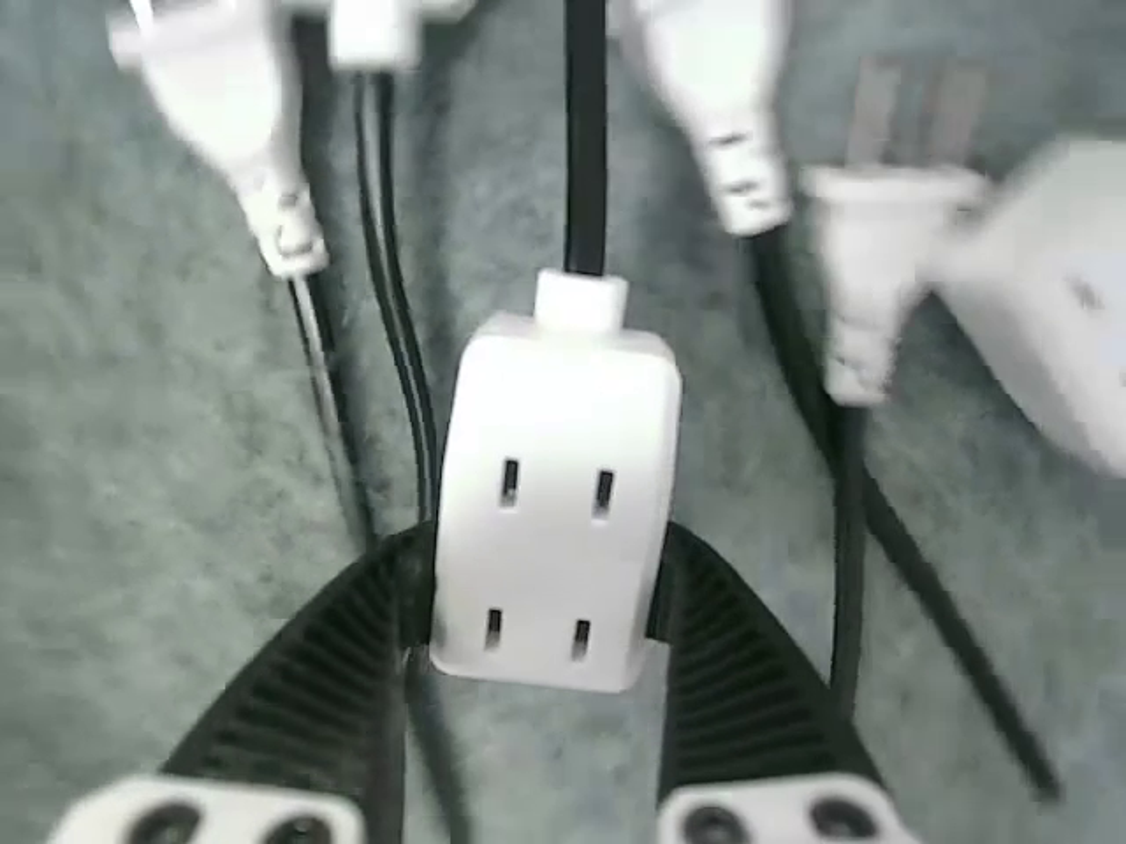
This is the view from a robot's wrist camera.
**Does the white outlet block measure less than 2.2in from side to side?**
Yes

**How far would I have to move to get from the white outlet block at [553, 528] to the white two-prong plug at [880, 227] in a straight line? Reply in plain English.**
Straight line: 2.8in.

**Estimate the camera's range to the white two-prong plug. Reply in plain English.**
I'd estimate 5.1in.

